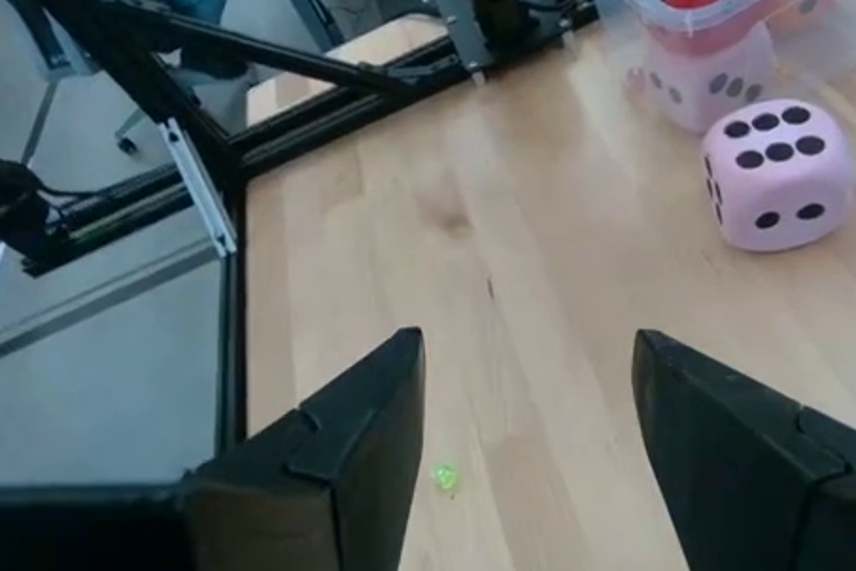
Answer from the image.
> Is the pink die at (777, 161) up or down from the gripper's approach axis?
down
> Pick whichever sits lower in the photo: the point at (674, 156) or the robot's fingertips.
the robot's fingertips
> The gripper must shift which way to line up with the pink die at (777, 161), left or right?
right
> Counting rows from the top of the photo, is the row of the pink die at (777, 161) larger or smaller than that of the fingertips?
smaller
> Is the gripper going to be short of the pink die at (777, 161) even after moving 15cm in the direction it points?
yes
